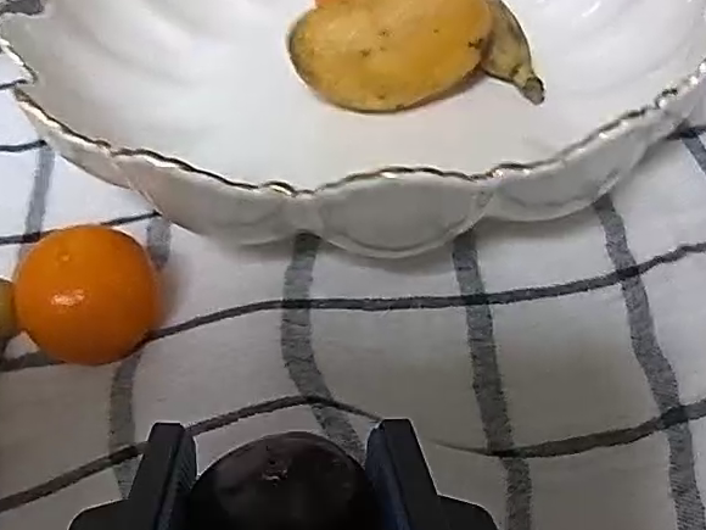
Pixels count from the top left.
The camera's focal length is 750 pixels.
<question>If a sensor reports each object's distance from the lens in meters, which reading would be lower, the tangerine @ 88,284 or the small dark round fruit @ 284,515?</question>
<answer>the small dark round fruit</answer>
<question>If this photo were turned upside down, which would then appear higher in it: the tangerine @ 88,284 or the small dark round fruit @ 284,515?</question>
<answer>the small dark round fruit</answer>
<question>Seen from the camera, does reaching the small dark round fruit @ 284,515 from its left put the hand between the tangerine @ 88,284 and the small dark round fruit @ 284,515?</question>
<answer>yes</answer>
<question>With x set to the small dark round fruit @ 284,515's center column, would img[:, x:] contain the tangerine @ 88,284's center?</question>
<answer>no</answer>
